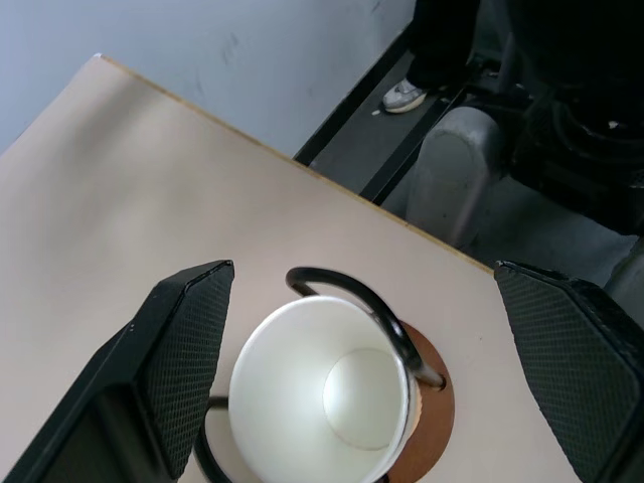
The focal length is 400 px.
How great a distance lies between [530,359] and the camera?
0.088 metres

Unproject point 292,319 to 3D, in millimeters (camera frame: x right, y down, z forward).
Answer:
(-14, 35, 184)

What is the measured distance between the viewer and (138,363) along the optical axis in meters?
0.060

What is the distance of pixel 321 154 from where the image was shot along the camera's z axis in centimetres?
120.3

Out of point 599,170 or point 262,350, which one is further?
point 599,170

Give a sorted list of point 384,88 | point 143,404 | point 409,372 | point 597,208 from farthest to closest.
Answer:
1. point 384,88
2. point 597,208
3. point 409,372
4. point 143,404

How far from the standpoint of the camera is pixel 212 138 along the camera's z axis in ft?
1.238

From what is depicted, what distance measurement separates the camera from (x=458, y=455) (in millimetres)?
218

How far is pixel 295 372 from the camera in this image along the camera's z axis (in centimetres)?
20.3

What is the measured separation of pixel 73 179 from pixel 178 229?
0.169m

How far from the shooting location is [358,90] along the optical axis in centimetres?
118.4

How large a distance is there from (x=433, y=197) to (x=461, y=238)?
2.59 inches

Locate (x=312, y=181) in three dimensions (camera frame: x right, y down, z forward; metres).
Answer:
(-0.008, -0.050, 0.322)

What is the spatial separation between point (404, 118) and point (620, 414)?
3.857 feet

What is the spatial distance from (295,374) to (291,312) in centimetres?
4.3

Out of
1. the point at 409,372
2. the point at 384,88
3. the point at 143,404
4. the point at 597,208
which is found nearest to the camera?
the point at 143,404

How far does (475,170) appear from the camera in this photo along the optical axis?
40.6 cm

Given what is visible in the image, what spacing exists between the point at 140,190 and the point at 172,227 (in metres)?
0.065

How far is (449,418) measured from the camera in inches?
8.86

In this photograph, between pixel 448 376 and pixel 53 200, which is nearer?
pixel 448 376

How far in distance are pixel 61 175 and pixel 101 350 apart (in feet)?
1.494

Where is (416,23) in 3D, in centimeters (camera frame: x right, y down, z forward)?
(24.3, -57.0, 101.9)

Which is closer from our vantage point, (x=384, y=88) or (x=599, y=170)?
(x=599, y=170)
